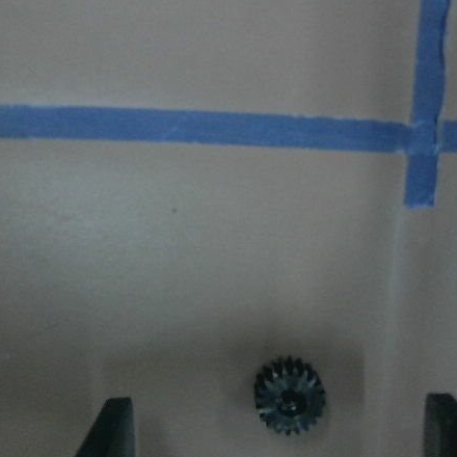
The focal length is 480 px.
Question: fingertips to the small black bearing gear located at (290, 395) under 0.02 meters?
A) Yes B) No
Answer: A

